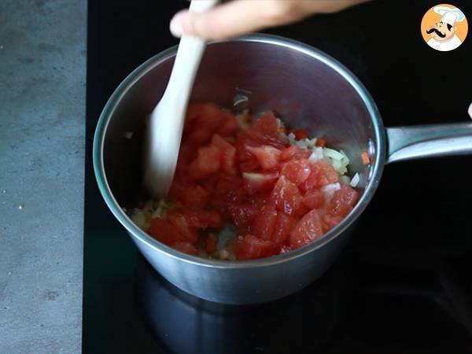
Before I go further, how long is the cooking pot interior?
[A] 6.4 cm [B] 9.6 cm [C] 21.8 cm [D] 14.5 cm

[D]

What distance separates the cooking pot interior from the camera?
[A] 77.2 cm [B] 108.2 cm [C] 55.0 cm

[C]

